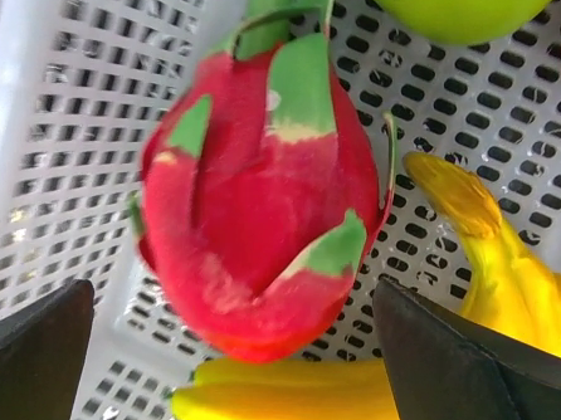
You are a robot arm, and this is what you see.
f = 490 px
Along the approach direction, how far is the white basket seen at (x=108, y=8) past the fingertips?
The white basket seen at (x=108, y=8) is 0.083m ahead.
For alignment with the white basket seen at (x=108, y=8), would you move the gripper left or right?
Left for the white basket seen at (x=108, y=8).
